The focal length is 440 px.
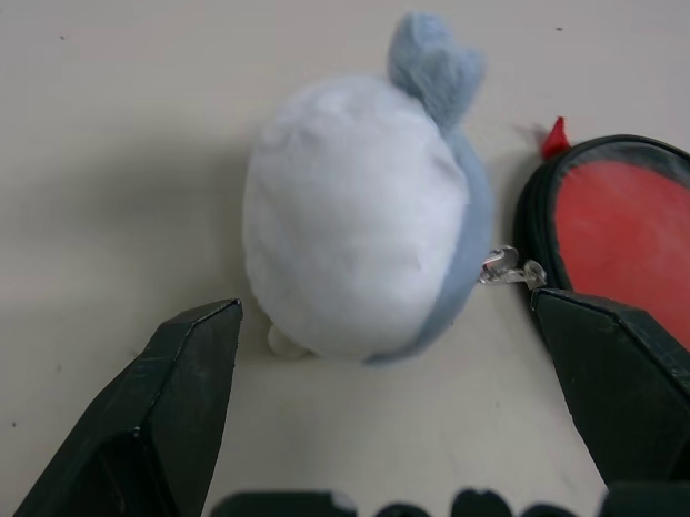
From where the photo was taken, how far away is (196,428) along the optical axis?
0.073 meters

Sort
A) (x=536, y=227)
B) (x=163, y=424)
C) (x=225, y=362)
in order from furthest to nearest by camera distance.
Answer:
(x=536, y=227) → (x=225, y=362) → (x=163, y=424)

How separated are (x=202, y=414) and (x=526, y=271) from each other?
15.0 cm

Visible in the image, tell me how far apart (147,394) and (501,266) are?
0.523 ft

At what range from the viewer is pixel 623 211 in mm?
213

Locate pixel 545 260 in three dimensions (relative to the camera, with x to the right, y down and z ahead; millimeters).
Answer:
(82, 1, 180)

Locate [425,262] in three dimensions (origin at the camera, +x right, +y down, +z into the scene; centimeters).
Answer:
(1.9, 0.1, 10.3)

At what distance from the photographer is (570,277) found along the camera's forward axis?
17.9 centimetres

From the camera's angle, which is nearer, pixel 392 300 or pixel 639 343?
pixel 639 343

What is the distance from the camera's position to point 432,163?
0.343 ft

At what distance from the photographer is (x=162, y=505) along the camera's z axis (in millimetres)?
63

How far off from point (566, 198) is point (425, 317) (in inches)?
5.25

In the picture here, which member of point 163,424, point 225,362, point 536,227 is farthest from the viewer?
point 536,227

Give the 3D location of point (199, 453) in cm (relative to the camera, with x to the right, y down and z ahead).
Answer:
(-2.5, 3.3, 7.4)

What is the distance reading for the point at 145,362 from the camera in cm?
6.9

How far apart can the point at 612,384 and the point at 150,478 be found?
7.6 centimetres

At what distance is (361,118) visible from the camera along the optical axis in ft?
0.341

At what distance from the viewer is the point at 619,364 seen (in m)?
0.074

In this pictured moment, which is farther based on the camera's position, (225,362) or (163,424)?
(225,362)

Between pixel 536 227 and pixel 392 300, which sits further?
pixel 536 227

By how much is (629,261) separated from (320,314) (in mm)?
164

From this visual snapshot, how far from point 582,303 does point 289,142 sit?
0.074 m

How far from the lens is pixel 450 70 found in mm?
115
